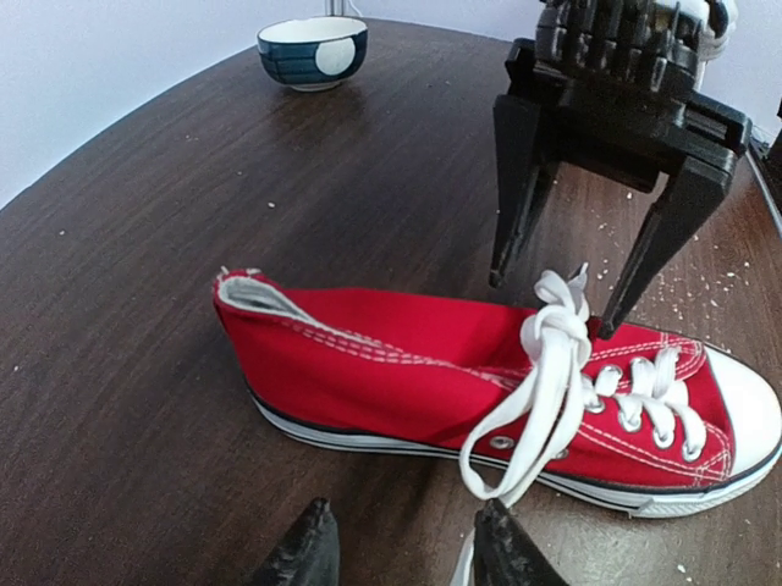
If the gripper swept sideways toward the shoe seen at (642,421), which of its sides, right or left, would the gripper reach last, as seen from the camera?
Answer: Right.
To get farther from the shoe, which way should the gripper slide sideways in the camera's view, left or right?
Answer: Left.
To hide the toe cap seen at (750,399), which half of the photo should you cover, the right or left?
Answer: Right.
